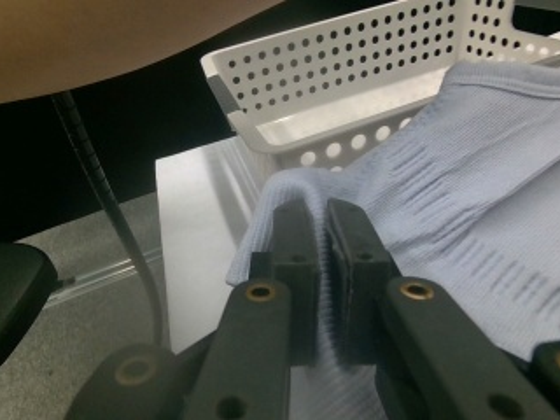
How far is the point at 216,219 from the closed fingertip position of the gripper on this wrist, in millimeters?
196

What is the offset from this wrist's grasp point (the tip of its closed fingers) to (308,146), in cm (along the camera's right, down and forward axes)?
(0.6, -4.0, 9.0)

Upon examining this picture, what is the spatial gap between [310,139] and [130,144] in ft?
4.305

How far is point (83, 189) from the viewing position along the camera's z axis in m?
1.403

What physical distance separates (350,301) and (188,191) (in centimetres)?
27.9

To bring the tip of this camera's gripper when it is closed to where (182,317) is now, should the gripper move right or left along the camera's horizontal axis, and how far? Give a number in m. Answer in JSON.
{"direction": "left", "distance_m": 0.068}

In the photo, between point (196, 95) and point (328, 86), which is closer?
point (328, 86)

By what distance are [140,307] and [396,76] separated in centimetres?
109.4

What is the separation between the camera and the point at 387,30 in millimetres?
386

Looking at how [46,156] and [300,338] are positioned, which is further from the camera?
[46,156]

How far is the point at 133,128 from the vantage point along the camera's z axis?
134.4 centimetres

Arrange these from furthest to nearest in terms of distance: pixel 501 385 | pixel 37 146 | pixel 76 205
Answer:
pixel 76 205 > pixel 37 146 > pixel 501 385

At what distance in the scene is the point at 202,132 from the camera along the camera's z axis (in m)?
1.415

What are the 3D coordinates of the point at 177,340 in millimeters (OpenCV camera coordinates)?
(-59, 75, 218)

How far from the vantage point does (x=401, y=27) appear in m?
0.388

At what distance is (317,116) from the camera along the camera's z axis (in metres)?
0.401

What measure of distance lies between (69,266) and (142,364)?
1.621 metres

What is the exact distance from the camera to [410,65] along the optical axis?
0.413 m

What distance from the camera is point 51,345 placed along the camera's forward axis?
117.5 centimetres

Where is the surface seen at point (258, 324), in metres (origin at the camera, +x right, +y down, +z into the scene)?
(-0.004, 0.019, 0.062)

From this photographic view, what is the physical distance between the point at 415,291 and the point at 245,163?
11.72 inches

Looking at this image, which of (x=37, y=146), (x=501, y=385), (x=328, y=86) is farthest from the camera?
(x=37, y=146)

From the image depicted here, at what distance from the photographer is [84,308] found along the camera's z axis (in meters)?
1.270

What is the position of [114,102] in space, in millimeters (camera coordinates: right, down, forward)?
(-558, -363, 1279)

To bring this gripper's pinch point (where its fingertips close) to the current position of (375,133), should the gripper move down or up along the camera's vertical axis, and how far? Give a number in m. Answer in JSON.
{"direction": "up", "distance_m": 0.049}

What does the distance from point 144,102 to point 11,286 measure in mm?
1203
